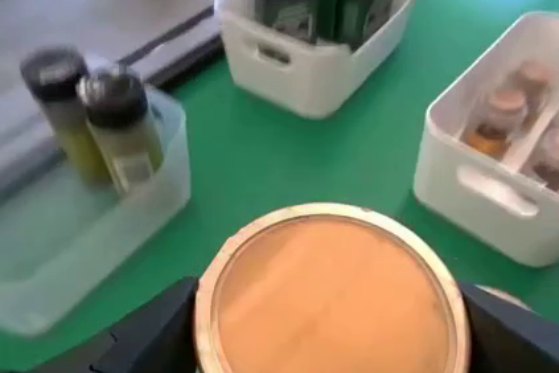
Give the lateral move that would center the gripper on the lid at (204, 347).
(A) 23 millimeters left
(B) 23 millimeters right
(A)
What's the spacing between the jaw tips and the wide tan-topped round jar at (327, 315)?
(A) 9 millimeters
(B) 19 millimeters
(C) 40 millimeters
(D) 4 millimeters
(B)
